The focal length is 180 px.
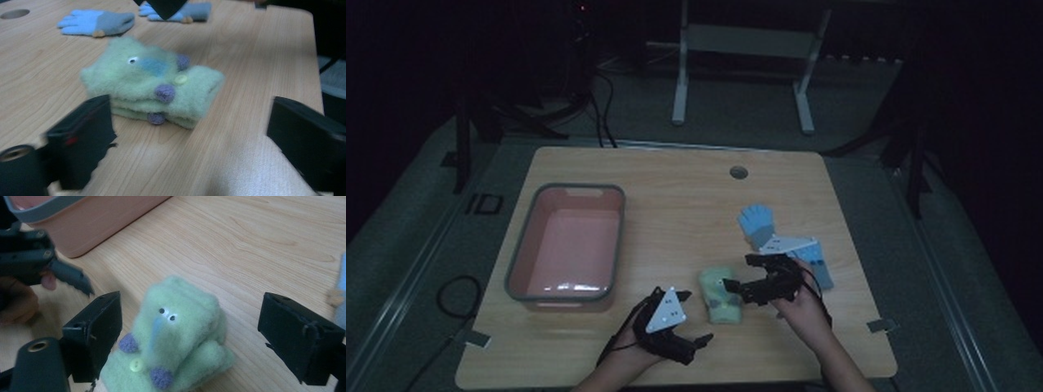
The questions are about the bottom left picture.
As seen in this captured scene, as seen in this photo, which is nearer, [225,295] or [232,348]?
[232,348]

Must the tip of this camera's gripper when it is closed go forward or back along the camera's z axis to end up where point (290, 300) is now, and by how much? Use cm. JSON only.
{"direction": "back", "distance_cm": 3.1}

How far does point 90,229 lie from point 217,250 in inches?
7.51

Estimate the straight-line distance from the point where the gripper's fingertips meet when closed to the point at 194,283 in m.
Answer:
0.103

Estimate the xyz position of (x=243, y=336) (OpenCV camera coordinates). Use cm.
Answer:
(6.7, 4.0, 16.6)

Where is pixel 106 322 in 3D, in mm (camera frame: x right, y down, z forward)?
(-29, 13, 78)

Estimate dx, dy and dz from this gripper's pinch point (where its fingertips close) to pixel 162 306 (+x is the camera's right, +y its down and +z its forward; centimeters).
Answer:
(-1.8, 0.4, 3.2)

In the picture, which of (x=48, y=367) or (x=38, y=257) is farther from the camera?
(x=38, y=257)

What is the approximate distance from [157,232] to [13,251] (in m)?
0.180

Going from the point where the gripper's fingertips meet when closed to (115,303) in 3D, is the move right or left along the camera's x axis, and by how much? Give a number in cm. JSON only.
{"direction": "left", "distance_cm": 3.7}

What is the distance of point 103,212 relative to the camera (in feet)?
0.865

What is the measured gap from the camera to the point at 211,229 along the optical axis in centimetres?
25.8

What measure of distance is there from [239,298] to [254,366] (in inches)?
2.69

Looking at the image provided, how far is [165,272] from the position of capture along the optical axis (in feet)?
0.753

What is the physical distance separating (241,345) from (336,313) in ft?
0.277

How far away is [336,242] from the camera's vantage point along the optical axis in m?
0.202

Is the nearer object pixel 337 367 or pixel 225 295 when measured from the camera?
pixel 337 367

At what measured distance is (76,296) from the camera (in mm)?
238

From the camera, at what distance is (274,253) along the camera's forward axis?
0.694 ft

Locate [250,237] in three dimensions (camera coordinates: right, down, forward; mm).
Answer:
(104, -75, 234)

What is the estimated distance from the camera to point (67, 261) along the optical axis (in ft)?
0.937

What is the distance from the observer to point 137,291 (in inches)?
8.70

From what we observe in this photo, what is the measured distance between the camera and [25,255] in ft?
0.498

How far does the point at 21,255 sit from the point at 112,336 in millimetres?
133

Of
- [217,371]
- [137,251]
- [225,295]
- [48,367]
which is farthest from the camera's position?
[137,251]

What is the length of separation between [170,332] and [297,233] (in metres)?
0.210

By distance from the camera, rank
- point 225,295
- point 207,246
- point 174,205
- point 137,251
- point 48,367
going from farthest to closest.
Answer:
point 174,205
point 137,251
point 207,246
point 225,295
point 48,367
